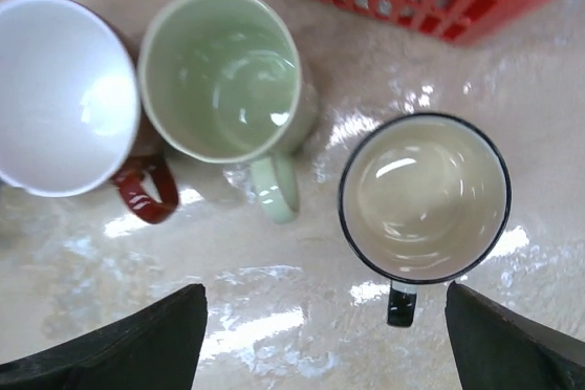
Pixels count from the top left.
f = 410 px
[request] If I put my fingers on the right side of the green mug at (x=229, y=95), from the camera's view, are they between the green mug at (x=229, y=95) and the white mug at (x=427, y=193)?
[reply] yes
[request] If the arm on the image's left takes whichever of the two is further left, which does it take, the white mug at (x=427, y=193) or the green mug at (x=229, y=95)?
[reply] the green mug
